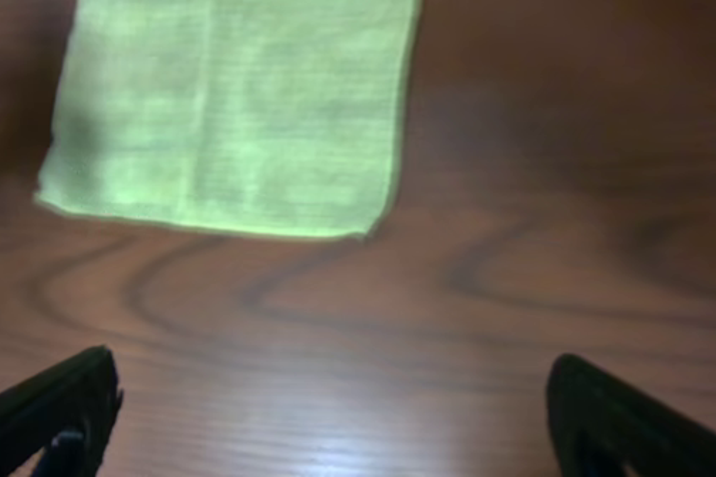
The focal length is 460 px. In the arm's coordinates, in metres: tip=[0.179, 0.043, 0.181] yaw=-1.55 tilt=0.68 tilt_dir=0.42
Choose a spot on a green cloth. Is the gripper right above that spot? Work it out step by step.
Green cloth: at (228, 119)
Going straight down, the gripper lands at: (425, 336)
Error right in the picture ≈ -0.135 m
Error up in the picture ≈ 0.149 m
Picture right, in the arm's axes = (cos(yaw), sin(yaw)) = (cos(-1.55), sin(-1.55)) = (0.021, -1.000)
Picture up, in the arm's axes = (-sin(yaw), cos(yaw)) = (1.000, 0.021)
Move = error right * picture right + error up * picture up = -0.135 * (0.021, -1.000) + 0.149 * (1.000, 0.021) = (0.146, 0.138) m
New position = tip + move = (0.179, 0.043) + (0.146, 0.138) = (0.325, 0.181) m
Distance to move = sqrt(0.146^2 + 0.138^2) = 0.201 m
Lined up (within 0.02 m)? 0.201 >= 0.02, so no
